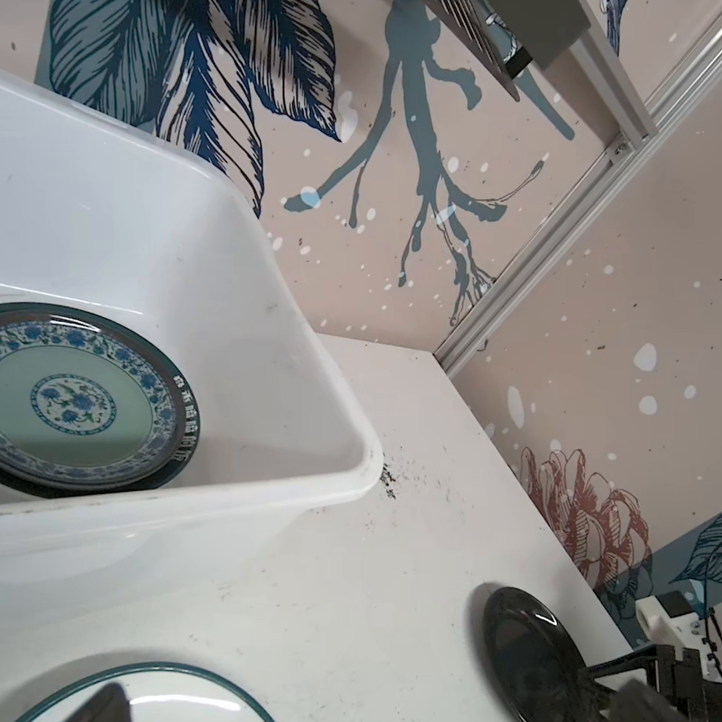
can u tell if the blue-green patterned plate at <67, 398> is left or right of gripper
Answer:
Left
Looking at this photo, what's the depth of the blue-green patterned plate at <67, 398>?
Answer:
35.3 cm
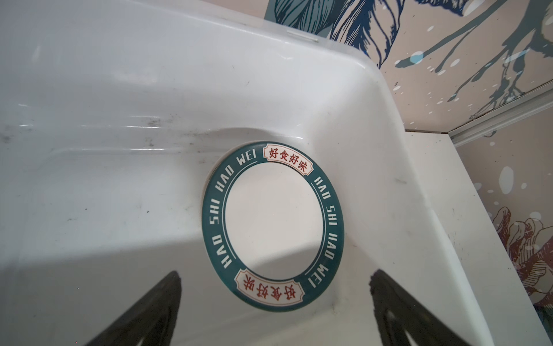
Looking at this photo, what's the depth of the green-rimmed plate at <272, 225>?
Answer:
22.4 cm
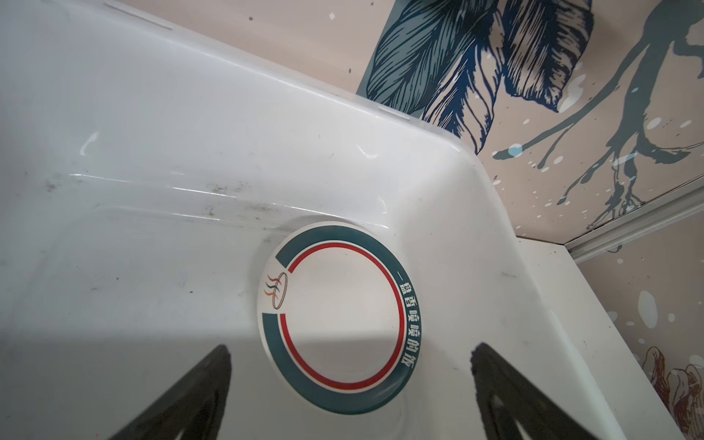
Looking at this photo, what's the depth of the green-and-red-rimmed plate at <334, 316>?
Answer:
25.5 cm
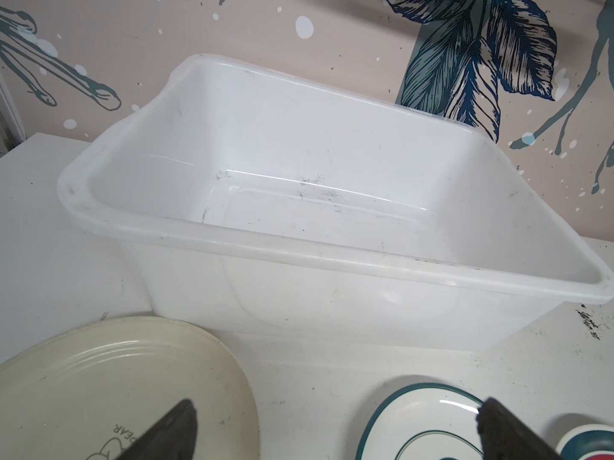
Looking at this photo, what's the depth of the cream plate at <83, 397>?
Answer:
21.4 cm
